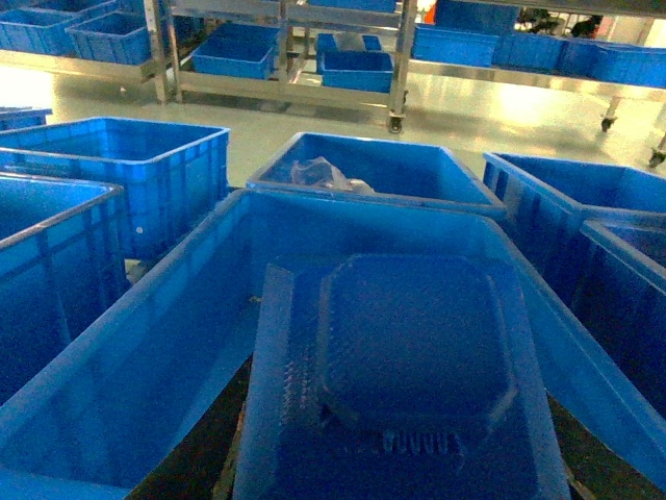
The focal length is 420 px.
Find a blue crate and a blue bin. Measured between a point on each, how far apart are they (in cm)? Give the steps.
Blue crate: at (170, 166), depth ≈ 68.0 cm
Blue bin: at (419, 410), depth ≈ 6.1 cm
Difference in the image plane ≈ 34.0 cm
Depth difference = 68.0 - 6.1 = 61.9 cm
Straight-line distance = √(difference in the image plane² + depth difference²) = √(34.0² + 61.9²) = 70.6 cm
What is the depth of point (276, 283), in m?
0.073
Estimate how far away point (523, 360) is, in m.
0.067
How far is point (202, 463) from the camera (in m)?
0.060
